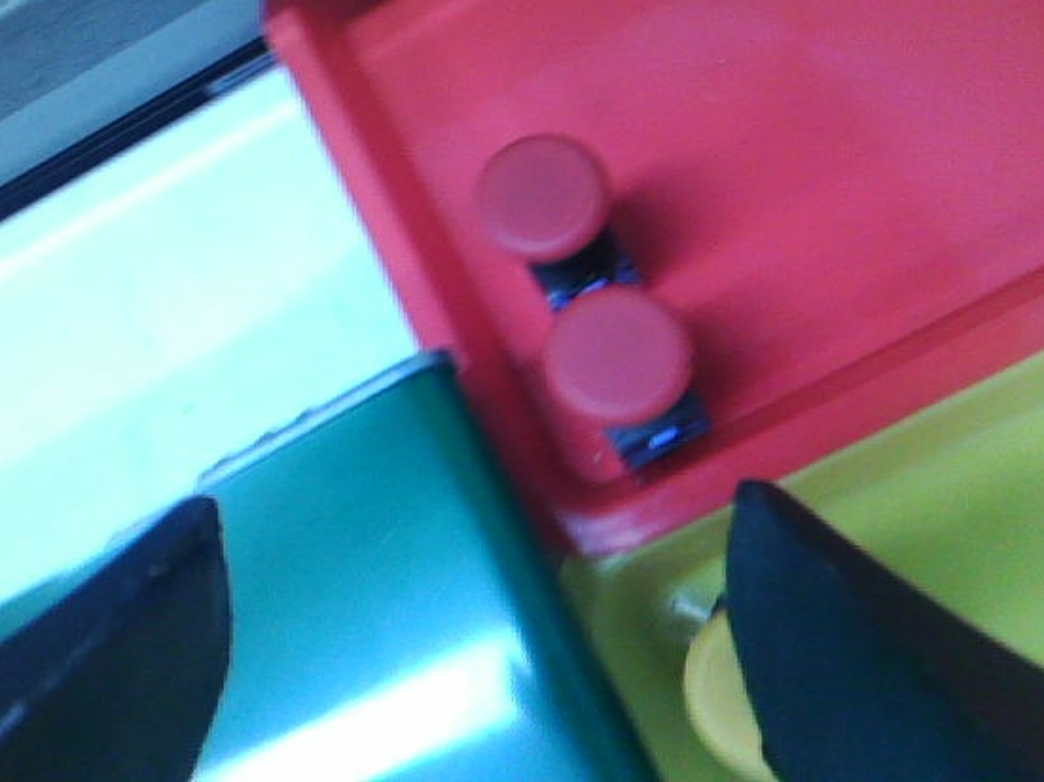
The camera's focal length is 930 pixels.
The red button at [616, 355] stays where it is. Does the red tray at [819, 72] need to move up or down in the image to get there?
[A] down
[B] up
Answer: A
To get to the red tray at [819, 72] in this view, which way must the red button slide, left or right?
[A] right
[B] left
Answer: A
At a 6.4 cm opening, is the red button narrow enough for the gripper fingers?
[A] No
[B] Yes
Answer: B
